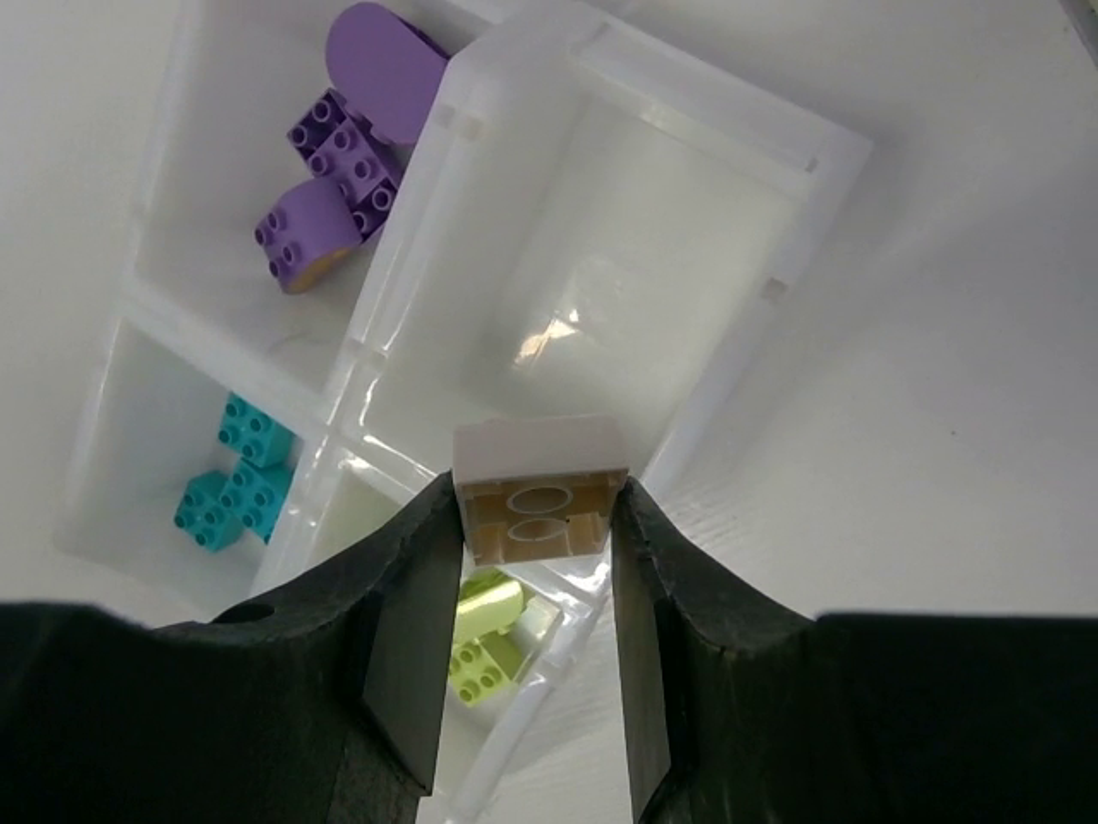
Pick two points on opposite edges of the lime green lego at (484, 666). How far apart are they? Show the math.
Actual size: about 2.8 cm
Edges: (472, 641), (497, 690)
Size in the image = sqrt((497 - 472)^2 + (690 - 641)^2) = 55 px
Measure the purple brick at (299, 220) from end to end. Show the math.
Actual size: about 3.7 cm
Edges: (286, 193), (325, 271)
Size in the image = sqrt((325 - 286)^2 + (271 - 193)^2) = 87 px
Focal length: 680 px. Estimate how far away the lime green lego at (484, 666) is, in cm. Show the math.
Depth = focal length * actual size / size in the image = 680 * 2.8 / 55 = 34.6 cm
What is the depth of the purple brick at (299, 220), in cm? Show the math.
Depth = focal length * actual size / size in the image = 680 * 3.7 / 87 = 28.9 cm
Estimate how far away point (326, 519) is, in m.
0.265
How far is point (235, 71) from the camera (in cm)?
26.7
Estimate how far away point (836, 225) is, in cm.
26.0
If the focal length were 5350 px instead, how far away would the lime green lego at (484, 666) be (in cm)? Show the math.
Depth = focal length * actual size / size in the image = 5350 * 2.8 / 55 = 272.4 cm
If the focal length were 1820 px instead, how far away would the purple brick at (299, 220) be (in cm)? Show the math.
Depth = focal length * actual size / size in the image = 1820 * 3.7 / 87 = 77.4 cm
